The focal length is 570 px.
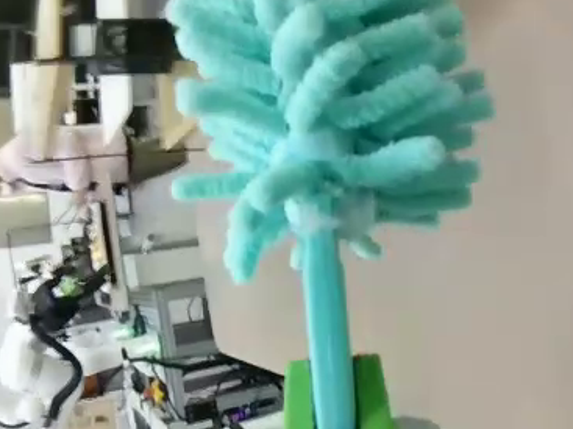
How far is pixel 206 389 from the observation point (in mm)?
2626

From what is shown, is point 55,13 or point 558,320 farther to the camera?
point 558,320

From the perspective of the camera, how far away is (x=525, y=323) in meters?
0.453

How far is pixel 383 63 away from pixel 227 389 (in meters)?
2.690

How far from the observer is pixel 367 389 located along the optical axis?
0.412ft

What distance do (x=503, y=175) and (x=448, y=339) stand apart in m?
0.185

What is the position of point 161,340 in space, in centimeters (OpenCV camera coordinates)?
(-56.0, 56.0, 242.5)

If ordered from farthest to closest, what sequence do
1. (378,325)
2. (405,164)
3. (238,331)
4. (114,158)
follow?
(114,158) > (238,331) > (378,325) > (405,164)

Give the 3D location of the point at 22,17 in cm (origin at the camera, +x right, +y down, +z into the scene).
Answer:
(-310.9, -229.0, 582.5)

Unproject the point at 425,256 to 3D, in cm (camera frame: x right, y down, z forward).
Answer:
(14.4, 4.4, 57.0)

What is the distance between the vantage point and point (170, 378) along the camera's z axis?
7.743 ft

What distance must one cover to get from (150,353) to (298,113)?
8.068 ft

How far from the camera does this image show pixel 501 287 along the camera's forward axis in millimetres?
477

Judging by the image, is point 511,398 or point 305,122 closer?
point 305,122

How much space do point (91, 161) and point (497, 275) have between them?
2.366 metres

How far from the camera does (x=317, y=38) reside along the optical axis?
126 millimetres

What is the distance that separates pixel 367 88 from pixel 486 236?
1.299ft

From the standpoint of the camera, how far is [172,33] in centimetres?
72.7

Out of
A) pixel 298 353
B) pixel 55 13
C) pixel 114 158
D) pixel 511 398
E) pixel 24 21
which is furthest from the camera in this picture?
pixel 24 21

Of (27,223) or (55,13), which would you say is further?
(27,223)

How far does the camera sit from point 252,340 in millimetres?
1032

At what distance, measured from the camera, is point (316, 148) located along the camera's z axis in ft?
0.425

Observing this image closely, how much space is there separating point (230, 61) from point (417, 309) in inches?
19.48
